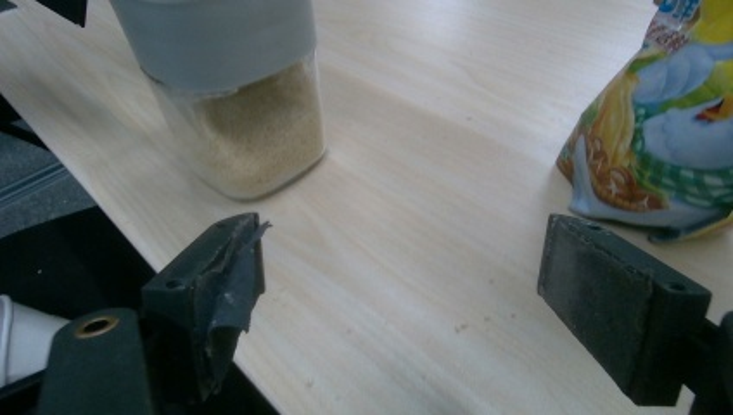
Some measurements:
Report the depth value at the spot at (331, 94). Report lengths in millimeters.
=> roughly 280 mm
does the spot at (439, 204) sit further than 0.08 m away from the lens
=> yes
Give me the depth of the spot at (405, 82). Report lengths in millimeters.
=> roughly 290 mm
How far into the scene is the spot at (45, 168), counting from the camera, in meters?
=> roughly 1.226 m
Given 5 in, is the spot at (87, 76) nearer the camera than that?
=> no
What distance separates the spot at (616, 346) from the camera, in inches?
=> roughly 2.8 in
